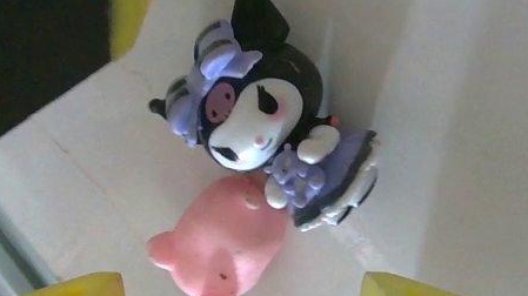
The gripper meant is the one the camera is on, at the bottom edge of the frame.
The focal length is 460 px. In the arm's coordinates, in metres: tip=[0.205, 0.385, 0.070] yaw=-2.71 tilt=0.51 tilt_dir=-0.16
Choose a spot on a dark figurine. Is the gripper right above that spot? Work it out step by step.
Dark figurine: at (256, 113)
Going straight down, the gripper lands at: (293, 236)
Gap right in the picture ~ -0.008 m
Gap up in the picture ~ 0.033 m
Picture right, in the arm's axes = (cos(yaw), sin(yaw)) = (cos(-2.71), sin(-2.71)) = (-0.908, -0.418)
Picture up, in the arm's axes = (-sin(yaw), cos(yaw)) = (0.418, -0.908)
Move = gap right * picture right + gap up * picture up = -0.008 * (-0.908, -0.418) + 0.033 * (0.418, -0.908) = (0.021, -0.027) m
New position = tip + move = (0.205, 0.385) + (0.021, -0.027) = (0.226, 0.358) m
Distance to move = sqrt(0.021**2 + (-0.027)**2) = 0.034 m
Lined up (within 0.02 m)? 0.034 >= 0.02, so no
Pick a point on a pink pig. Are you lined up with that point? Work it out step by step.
Pink pig: at (215, 260)
Going straight down, the gripper lands at: (293, 236)
Gap right in the picture ~ -0.023 m
Gap up in the picture ~ -0.012 m
Picture right, in the arm's axes = (cos(yaw), sin(yaw)) = (cos(-2.71), sin(-2.71)) = (-0.908, -0.418)
Picture up, in the arm's axes = (-sin(yaw), cos(yaw)) = (0.418, -0.908)
Move = gap right * picture right + gap up * picture up = -0.023 * (-0.908, -0.418) + (-0.012) * (0.418, -0.908) = (0.016, 0.021) m
New position = tip + move = (0.205, 0.385) + (0.016, 0.021) = (0.221, 0.406) m
Distance to move = sqrt(0.016**2 + 0.021**2) = 0.026 m
Lined up (within 0.02 m)? 0.026 >= 0.02, so no
